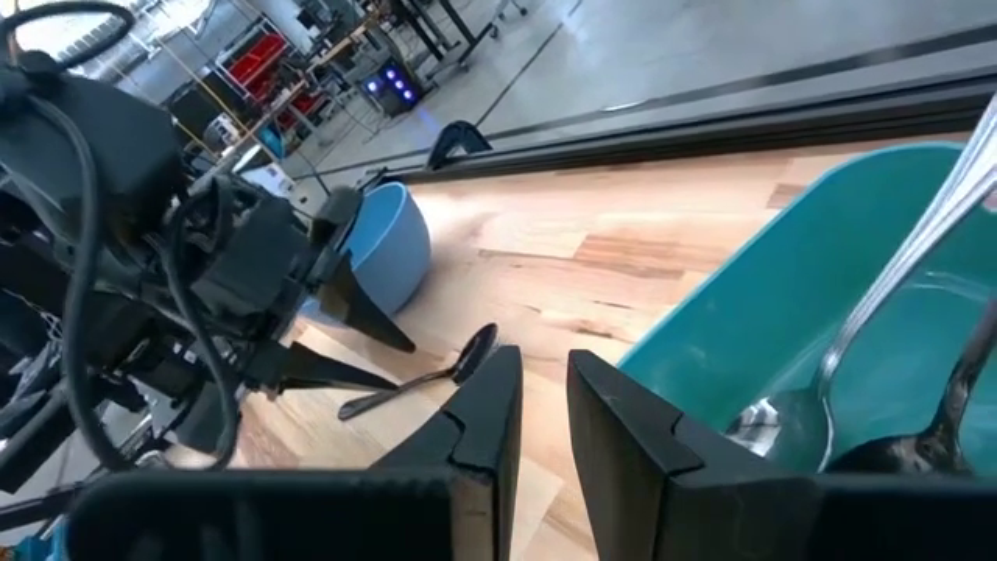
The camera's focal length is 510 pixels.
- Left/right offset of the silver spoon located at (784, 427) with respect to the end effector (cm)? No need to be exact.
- About 9 cm to the right, I think.
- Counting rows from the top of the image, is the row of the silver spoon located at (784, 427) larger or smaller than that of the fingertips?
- The row number is larger for the silver spoon located at (784, 427).
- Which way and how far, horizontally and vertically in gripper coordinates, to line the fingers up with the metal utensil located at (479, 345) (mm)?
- Shift 24 mm to the left and 107 mm down.
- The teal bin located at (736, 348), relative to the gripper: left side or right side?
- Right, that's it.
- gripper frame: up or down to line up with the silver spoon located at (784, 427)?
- In the end effector's frame, pointing straight at the silver spoon located at (784, 427) requires the gripper to move down.
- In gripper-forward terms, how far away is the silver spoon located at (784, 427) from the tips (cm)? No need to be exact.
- Around 5 cm to go.
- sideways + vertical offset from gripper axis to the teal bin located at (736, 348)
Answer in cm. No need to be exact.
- The alignment correction needed for the teal bin located at (736, 348) in the gripper frame is 8 cm to the right and 4 cm down.
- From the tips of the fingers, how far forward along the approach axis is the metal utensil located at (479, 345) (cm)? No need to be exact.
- Looks like 22 cm.
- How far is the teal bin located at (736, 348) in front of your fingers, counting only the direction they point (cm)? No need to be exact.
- 8 cm.
